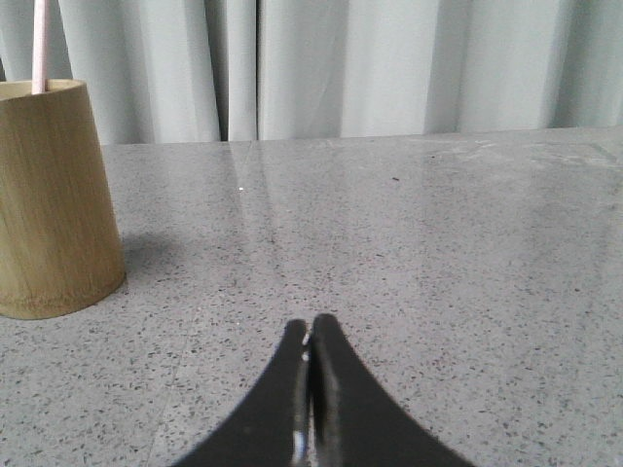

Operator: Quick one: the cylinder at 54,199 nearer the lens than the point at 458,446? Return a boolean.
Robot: False
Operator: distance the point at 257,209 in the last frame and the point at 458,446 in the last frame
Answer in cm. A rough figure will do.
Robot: 28cm
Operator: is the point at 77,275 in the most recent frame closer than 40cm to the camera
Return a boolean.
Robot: True
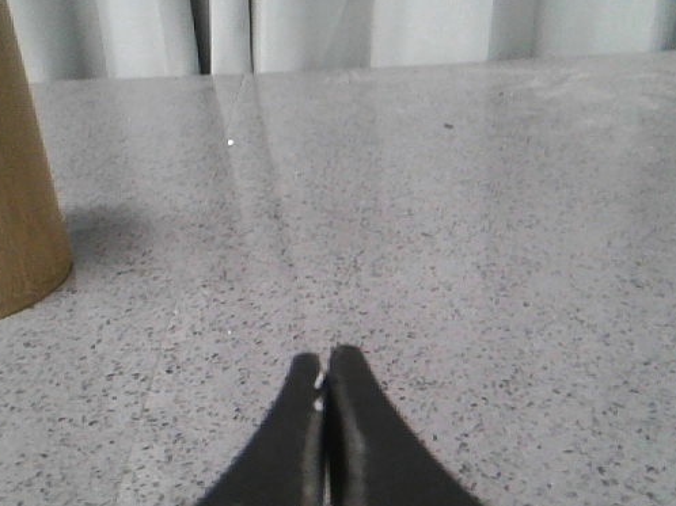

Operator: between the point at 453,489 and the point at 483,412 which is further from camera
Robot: The point at 483,412
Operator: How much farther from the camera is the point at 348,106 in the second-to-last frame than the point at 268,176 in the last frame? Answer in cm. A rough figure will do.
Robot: 28cm
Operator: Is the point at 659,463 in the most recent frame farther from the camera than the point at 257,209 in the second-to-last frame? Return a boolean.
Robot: False
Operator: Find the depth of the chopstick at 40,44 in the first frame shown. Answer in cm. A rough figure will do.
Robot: 30cm
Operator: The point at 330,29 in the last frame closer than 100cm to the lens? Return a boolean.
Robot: True
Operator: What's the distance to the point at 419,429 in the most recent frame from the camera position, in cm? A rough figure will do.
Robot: 23cm
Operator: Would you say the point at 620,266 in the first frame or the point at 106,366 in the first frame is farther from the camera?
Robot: The point at 620,266 in the first frame
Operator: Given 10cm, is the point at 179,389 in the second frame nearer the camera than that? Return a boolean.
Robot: False
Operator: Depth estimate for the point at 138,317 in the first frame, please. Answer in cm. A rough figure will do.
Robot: 28cm
